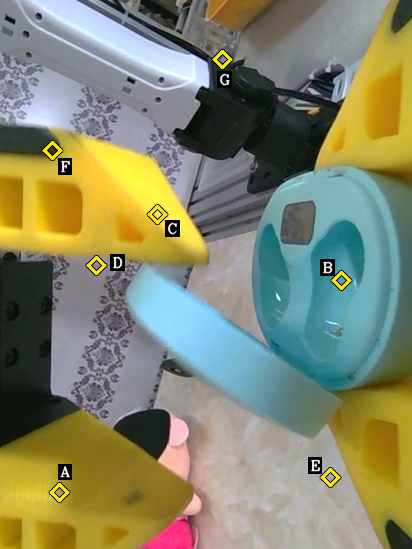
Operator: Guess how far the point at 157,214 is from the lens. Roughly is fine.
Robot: 3 inches
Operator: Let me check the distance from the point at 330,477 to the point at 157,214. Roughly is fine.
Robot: 12 inches
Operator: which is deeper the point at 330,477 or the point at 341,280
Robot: the point at 330,477
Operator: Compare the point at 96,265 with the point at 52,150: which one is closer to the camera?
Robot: the point at 52,150
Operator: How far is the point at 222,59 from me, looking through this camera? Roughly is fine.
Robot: 31 inches
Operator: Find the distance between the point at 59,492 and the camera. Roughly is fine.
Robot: 4 inches
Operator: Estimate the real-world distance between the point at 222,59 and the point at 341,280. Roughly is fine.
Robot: 32 inches
